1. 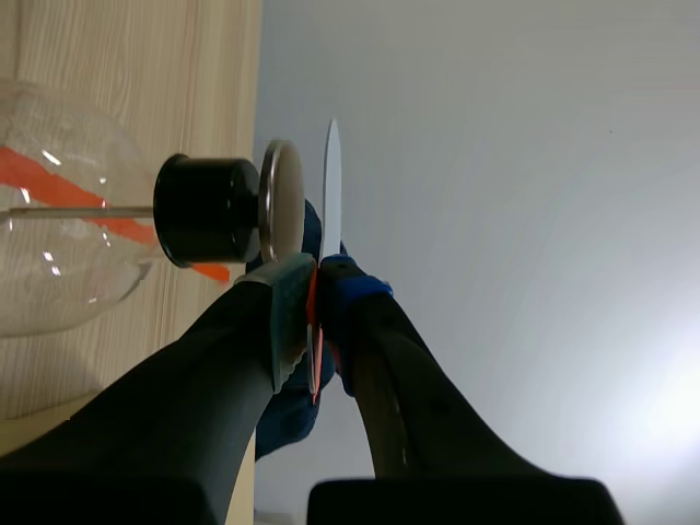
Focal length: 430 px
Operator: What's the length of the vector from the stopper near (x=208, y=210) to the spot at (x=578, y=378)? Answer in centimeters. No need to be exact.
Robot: approximately 156 cm
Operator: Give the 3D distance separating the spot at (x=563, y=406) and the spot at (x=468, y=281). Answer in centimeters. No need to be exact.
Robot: approximately 67 cm
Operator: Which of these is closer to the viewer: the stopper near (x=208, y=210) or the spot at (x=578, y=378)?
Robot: the stopper near (x=208, y=210)
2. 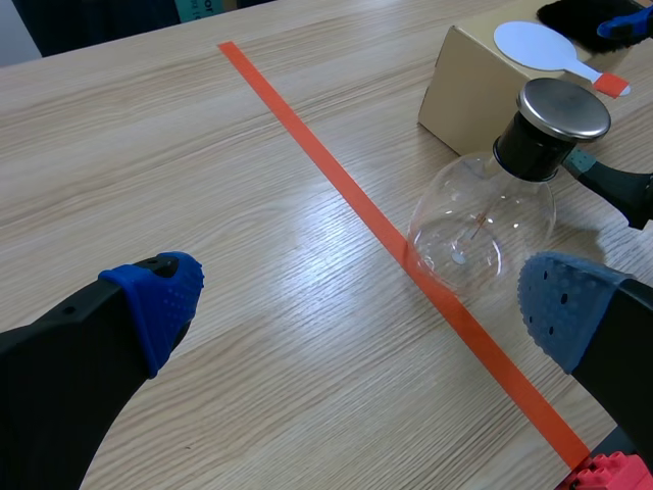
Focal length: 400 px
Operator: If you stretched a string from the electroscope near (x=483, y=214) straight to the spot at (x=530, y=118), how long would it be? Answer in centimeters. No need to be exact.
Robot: approximately 7 cm
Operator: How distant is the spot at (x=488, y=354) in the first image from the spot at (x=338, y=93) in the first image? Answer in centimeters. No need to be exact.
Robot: approximately 92 cm
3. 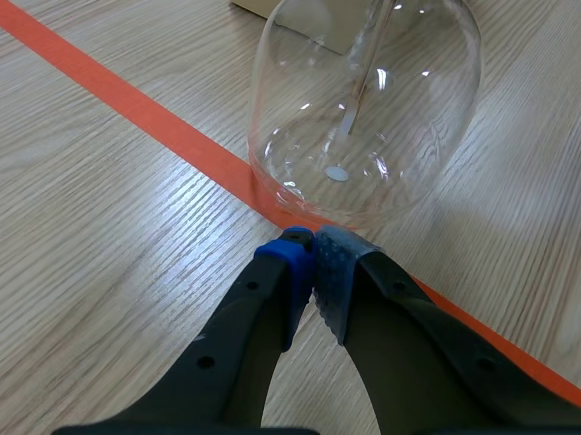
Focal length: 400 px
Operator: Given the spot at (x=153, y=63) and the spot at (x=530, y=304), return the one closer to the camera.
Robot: the spot at (x=530, y=304)
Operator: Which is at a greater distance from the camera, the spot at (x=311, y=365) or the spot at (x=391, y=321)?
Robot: the spot at (x=311, y=365)
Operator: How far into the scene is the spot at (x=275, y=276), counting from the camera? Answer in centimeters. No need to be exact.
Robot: approximately 10 cm
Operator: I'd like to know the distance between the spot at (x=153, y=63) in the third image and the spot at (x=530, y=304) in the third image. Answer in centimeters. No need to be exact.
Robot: approximately 24 cm
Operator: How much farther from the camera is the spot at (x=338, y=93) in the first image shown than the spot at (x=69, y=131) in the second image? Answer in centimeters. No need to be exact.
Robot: 61 cm
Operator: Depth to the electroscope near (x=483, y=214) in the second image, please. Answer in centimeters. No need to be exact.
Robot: approximately 26 cm
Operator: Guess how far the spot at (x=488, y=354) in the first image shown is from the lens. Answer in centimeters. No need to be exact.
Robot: approximately 138 cm
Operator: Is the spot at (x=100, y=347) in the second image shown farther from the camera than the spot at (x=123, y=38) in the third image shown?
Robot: no
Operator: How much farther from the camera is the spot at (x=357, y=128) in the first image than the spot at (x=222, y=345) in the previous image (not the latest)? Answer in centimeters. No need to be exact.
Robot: 74 cm
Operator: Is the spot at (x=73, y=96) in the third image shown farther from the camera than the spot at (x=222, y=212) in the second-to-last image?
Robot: no
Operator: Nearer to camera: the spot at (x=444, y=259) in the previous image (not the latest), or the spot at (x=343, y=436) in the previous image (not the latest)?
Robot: the spot at (x=343, y=436) in the previous image (not the latest)
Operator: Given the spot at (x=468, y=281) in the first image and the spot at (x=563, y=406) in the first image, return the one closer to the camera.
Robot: the spot at (x=468, y=281) in the first image
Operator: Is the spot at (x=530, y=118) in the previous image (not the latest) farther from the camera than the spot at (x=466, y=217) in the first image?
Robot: no
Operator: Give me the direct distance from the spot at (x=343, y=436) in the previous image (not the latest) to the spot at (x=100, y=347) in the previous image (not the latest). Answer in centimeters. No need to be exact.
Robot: approximately 21 cm
